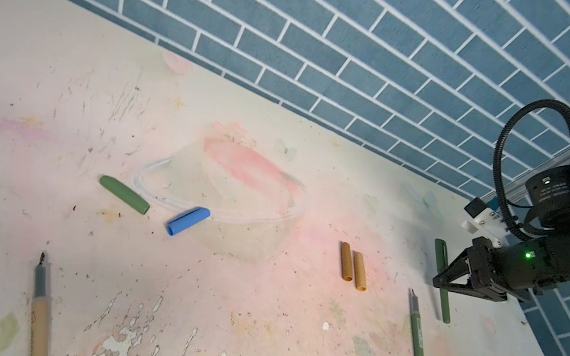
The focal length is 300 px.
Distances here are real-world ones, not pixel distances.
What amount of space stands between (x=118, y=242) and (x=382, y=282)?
1.284ft

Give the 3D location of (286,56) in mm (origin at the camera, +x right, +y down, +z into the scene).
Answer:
(-3, -196, 569)

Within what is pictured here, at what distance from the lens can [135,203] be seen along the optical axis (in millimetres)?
319

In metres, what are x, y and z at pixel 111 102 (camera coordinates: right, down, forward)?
(-0.237, -0.095, 0.396)

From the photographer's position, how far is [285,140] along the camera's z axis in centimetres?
56.3

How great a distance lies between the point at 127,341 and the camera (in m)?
0.243

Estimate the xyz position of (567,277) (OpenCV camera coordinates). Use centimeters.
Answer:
(33.0, 11.2, 38.7)

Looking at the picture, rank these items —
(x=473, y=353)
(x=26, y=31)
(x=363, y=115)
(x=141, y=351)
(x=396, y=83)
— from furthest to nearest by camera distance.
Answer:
(x=363, y=115), (x=396, y=83), (x=473, y=353), (x=26, y=31), (x=141, y=351)

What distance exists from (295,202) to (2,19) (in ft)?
1.516

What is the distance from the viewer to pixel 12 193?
0.862 feet

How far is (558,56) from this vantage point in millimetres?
618

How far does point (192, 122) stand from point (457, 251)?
1.957 ft

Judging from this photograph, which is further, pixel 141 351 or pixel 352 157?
pixel 352 157

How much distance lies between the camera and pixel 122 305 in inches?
10.14

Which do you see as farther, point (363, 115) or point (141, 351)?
point (363, 115)

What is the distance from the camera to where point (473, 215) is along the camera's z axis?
1.661ft

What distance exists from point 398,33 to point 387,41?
0.018 meters

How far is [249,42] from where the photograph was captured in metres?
0.546

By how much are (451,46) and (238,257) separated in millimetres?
502

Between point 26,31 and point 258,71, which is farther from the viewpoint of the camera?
point 258,71

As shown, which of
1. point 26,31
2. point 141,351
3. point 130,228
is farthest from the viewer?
point 26,31

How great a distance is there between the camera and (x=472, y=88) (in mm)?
648

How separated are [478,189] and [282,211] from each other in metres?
0.652
